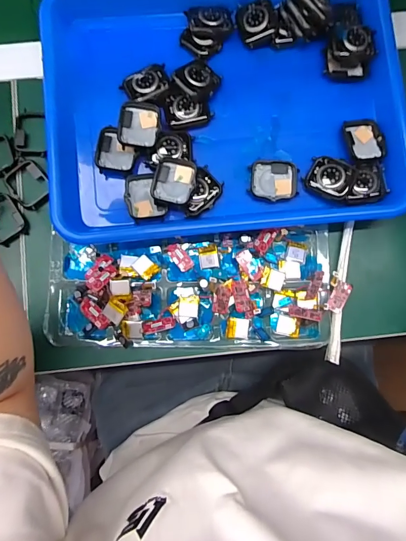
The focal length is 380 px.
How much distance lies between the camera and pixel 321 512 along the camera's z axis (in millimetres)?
247

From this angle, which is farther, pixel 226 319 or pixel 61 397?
pixel 61 397

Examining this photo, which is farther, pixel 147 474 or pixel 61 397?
pixel 61 397

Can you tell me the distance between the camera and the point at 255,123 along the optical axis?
360mm

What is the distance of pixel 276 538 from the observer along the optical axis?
23.8cm

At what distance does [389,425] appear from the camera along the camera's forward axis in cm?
43.3

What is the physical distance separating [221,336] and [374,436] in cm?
23.1

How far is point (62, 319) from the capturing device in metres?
0.350

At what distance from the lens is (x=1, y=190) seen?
36.9 cm

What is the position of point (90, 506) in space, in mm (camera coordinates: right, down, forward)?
(-95, 200, 319)

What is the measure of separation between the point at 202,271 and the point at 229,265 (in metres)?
0.027

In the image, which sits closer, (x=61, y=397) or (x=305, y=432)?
(x=305, y=432)

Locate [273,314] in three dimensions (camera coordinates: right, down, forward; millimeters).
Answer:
(67, 42, 358)

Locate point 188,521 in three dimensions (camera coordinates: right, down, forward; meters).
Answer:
(-0.009, 0.162, 0.242)

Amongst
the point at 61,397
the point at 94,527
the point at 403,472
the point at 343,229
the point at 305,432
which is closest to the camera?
the point at 403,472

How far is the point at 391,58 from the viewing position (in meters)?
0.352

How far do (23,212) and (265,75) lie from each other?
26.8 centimetres

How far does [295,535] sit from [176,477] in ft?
0.284

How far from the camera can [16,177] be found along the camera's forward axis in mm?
366

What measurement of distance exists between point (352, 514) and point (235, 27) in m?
0.412

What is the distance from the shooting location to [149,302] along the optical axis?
1.127 feet

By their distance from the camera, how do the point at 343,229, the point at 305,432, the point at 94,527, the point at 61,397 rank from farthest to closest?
the point at 61,397 → the point at 343,229 → the point at 305,432 → the point at 94,527

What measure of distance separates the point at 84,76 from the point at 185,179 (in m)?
0.147
